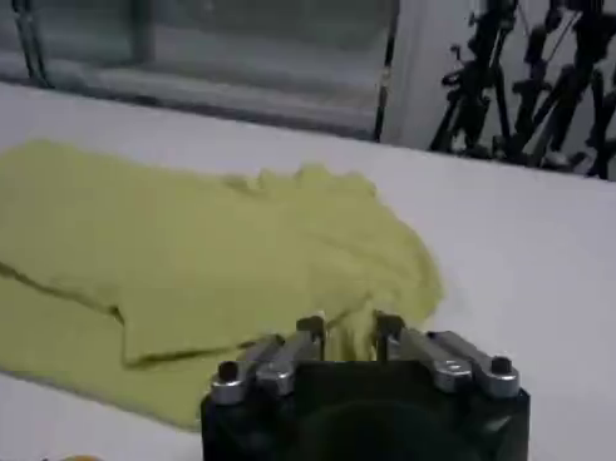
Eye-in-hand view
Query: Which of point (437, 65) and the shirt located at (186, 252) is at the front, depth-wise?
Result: The shirt located at (186, 252)
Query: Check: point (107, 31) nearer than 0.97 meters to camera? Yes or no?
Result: No
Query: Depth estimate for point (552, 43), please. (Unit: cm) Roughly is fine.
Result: 104 centimeters
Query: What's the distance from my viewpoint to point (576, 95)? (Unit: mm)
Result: 1087 millimeters
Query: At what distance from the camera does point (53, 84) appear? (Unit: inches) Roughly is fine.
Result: 48 inches
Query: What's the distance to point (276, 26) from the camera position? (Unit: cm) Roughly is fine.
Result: 141 centimeters
